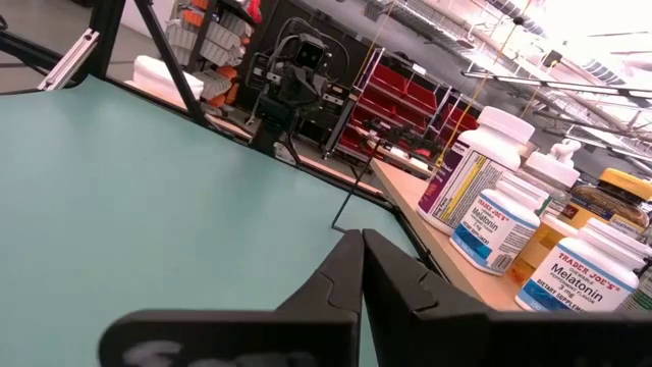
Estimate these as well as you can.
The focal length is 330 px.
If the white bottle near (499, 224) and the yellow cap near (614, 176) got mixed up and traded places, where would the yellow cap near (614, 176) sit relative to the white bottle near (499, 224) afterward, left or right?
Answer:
Left
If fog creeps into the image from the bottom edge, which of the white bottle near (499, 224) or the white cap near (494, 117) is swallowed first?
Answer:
The white bottle
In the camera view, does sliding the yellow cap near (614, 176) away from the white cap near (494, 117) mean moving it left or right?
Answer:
Right
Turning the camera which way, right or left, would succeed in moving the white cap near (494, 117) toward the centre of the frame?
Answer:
Right
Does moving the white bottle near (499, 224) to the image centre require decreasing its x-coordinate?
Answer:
Yes
